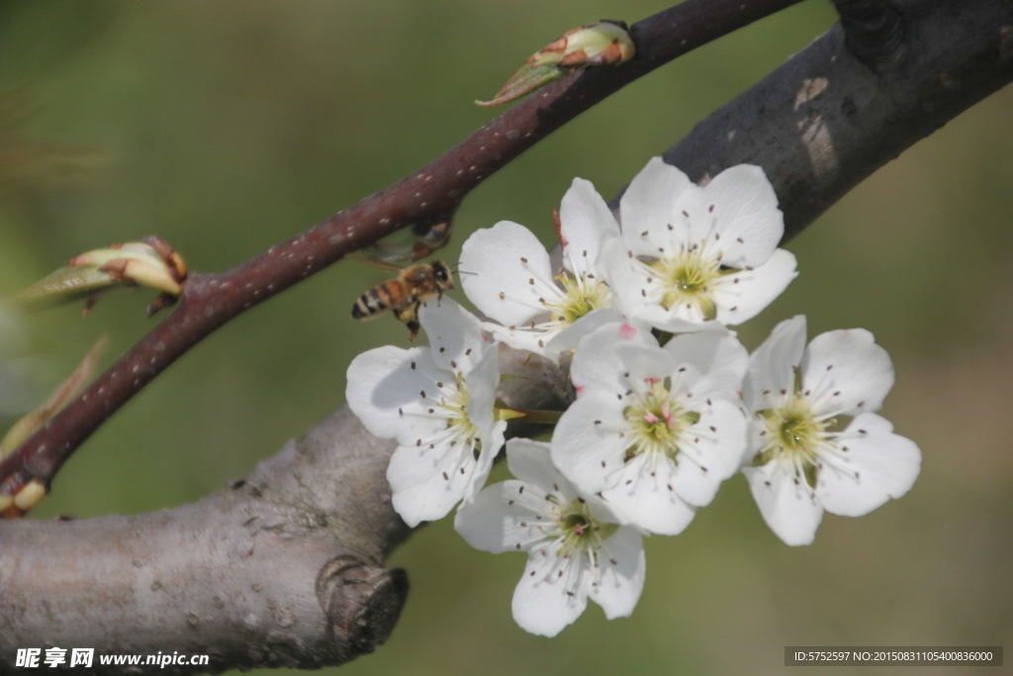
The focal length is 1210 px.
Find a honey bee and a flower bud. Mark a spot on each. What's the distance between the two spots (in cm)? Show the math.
Honey bee: pixel (407, 293), depth ≈ 16.8 cm
Flower bud: pixel (114, 273), depth ≈ 15.3 cm
Difference in the image plane ≈ 3.6 cm
Depth difference = 16.8 − 15.3 = 1.5 cm
Straight-line distance = √(difference in the image plane² + depth difference²) = √(3.6² + 1.5²) = 3.9 cm
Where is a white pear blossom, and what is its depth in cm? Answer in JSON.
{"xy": [432, 411], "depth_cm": 16.0}
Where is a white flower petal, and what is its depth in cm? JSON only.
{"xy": [869, 467], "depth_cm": 15.1}
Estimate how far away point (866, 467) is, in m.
0.151
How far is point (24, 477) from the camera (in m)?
0.166
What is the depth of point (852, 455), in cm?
15.2
